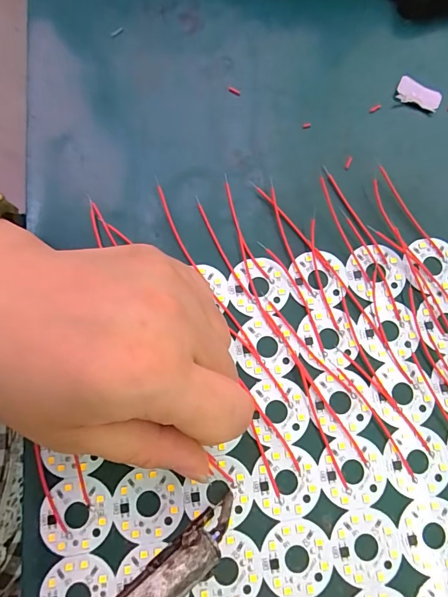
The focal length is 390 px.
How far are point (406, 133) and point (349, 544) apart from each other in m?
0.216

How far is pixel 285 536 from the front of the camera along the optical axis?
16.9 centimetres

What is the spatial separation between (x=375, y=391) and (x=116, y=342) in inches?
4.86

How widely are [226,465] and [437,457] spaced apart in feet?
0.322

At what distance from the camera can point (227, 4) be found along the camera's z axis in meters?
0.244

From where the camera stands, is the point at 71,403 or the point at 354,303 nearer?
the point at 71,403

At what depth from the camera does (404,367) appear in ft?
0.600

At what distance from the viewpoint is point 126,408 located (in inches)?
5.07

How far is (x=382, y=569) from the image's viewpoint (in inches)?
6.43

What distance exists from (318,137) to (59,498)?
223 millimetres

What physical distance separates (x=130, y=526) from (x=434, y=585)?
0.440 feet

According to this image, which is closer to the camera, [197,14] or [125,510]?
[125,510]

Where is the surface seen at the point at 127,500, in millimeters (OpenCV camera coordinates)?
(-42, 89, 176)

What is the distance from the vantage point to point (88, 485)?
179mm

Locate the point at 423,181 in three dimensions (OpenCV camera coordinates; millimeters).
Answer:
(114, -67, 210)

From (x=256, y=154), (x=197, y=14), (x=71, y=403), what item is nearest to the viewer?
(x=71, y=403)

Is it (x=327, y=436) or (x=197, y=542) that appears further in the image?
(x=327, y=436)

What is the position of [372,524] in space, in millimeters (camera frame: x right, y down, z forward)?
(67, 101, 167)

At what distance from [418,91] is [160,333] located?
0.684 ft

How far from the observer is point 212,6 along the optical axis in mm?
242

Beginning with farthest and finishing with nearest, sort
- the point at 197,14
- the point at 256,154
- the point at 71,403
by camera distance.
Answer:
1. the point at 197,14
2. the point at 256,154
3. the point at 71,403

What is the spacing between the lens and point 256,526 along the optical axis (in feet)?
0.559

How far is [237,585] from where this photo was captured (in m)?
0.166
